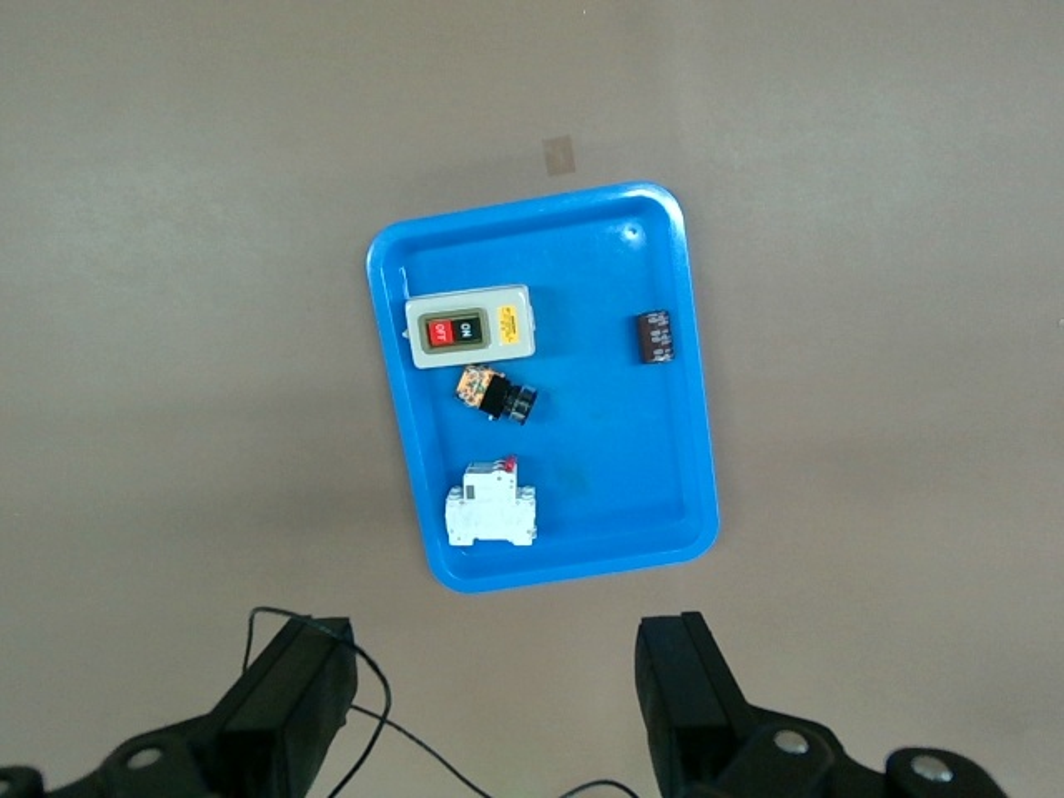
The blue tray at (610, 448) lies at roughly 58.7 cm from the camera.
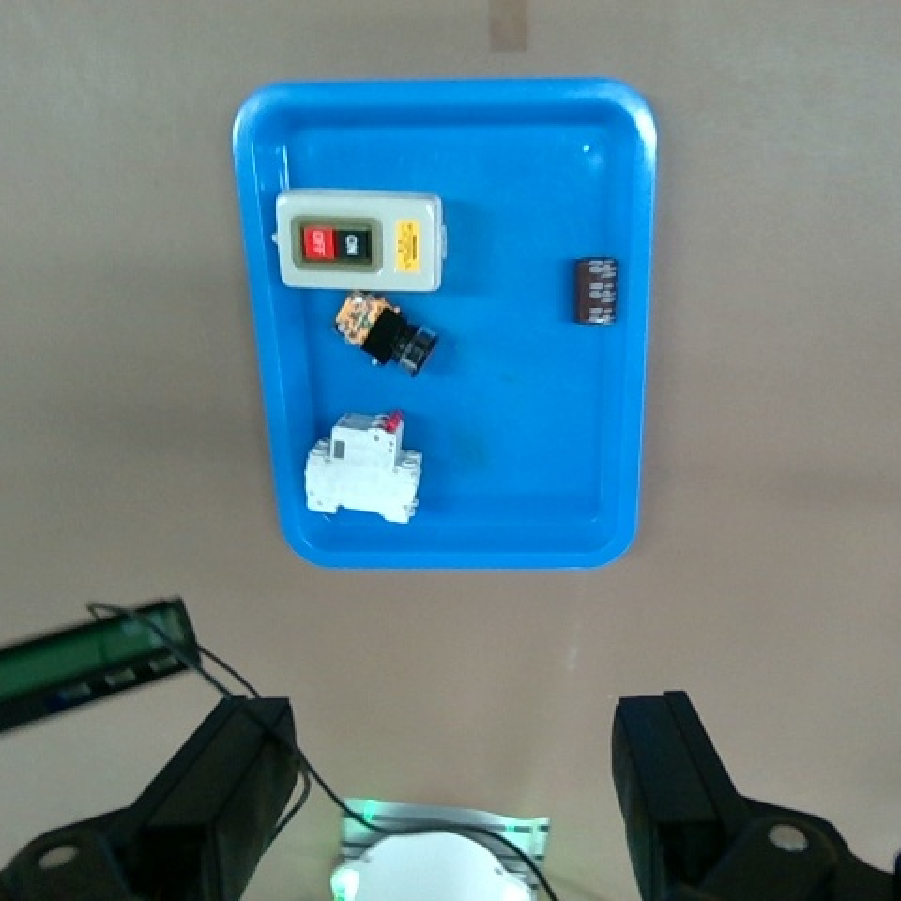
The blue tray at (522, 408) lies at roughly 53.4 cm from the camera.
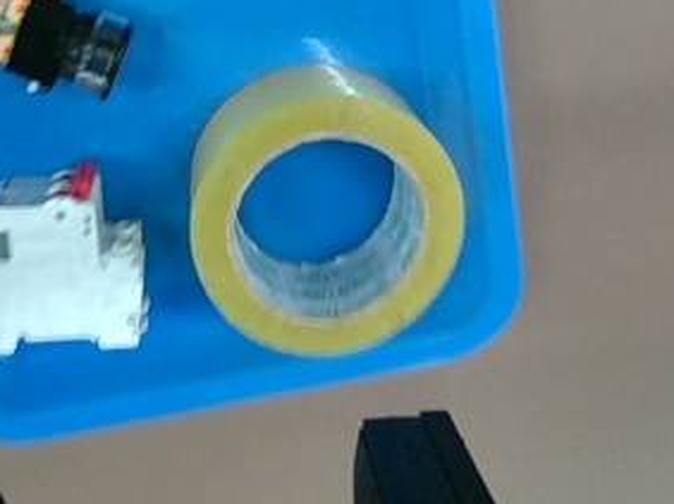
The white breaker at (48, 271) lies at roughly 38.2 cm from the camera.
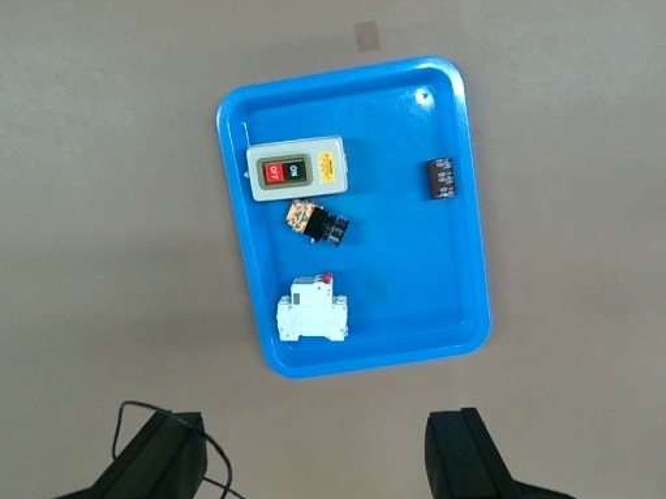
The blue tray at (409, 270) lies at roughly 59.1 cm from the camera.
